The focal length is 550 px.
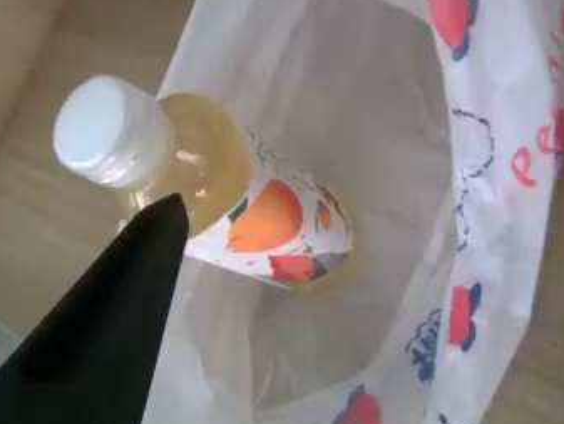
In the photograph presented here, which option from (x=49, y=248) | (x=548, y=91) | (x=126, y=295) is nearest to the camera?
(x=126, y=295)

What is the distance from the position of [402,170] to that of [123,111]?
17.5cm

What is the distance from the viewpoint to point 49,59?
22.81 inches

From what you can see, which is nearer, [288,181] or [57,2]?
[288,181]

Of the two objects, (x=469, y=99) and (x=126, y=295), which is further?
(x=469, y=99)

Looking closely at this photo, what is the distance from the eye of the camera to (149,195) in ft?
0.741

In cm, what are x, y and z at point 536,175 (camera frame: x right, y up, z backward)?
(10.0, 1.5, -20.5)

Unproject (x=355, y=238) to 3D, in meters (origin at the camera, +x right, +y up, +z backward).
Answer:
(0.045, -0.016, -0.325)

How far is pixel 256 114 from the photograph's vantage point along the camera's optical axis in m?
0.310

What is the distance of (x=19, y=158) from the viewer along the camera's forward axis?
21.47 inches

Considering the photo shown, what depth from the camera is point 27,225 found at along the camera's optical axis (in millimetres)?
505

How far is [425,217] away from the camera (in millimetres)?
308

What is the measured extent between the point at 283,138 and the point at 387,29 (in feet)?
0.296

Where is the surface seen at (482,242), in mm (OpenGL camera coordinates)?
(83, -12, -217)

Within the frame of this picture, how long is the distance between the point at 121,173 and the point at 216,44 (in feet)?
0.390

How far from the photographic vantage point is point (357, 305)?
0.312m

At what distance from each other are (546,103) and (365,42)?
152mm

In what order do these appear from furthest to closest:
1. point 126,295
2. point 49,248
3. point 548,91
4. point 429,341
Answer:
point 49,248 → point 429,341 → point 548,91 → point 126,295

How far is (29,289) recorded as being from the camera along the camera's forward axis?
474 mm

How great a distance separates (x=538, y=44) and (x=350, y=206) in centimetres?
15.6

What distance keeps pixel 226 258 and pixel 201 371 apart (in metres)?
0.068

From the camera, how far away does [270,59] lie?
310 mm

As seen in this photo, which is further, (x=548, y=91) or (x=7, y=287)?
(x=7, y=287)
